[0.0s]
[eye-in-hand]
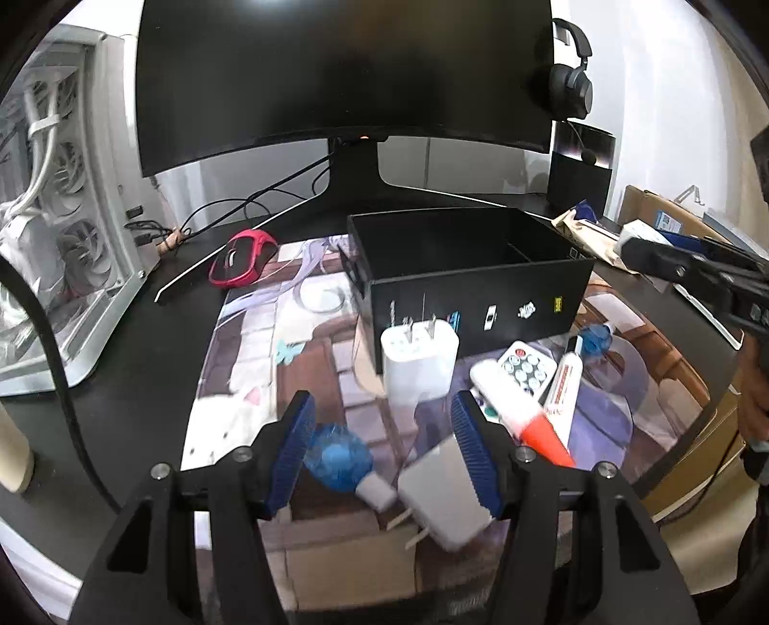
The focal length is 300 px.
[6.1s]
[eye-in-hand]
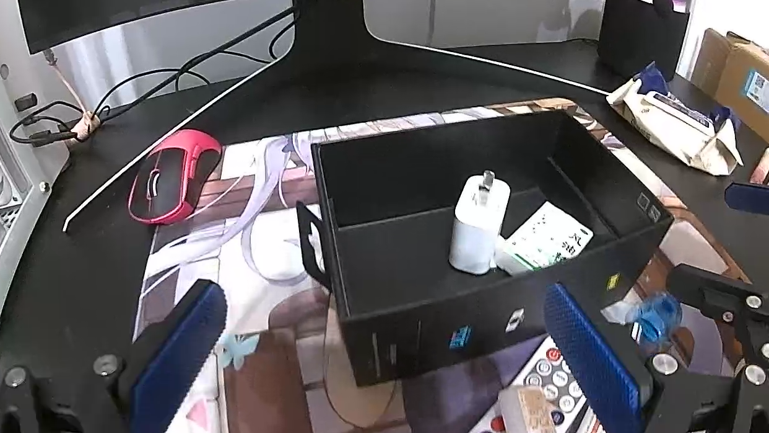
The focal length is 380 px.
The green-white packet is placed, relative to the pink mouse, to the right in this shot.
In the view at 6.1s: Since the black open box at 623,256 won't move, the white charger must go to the right in the image to meet it.
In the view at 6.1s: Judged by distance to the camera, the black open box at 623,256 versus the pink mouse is closer.
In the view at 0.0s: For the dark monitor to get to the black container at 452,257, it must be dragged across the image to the right.
